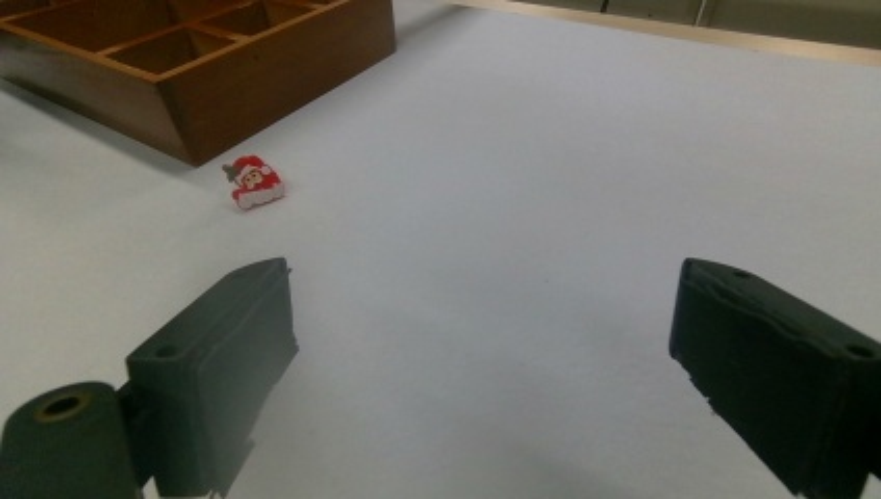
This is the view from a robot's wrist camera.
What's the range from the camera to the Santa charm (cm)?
22.1

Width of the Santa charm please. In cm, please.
2.0

